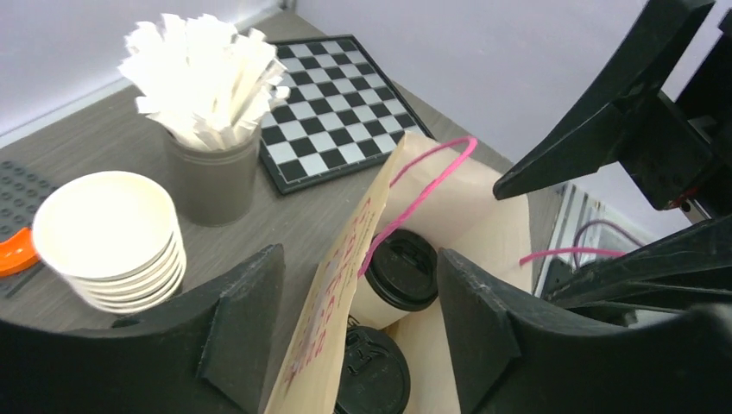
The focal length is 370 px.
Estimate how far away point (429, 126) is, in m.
0.741
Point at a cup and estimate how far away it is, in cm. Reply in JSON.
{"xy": [214, 174], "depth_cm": 40.4}
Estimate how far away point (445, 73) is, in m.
0.742
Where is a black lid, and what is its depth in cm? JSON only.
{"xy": [400, 273], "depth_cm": 36.4}
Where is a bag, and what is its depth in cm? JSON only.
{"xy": [451, 211], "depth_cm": 35.5}
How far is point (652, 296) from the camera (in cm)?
16.7
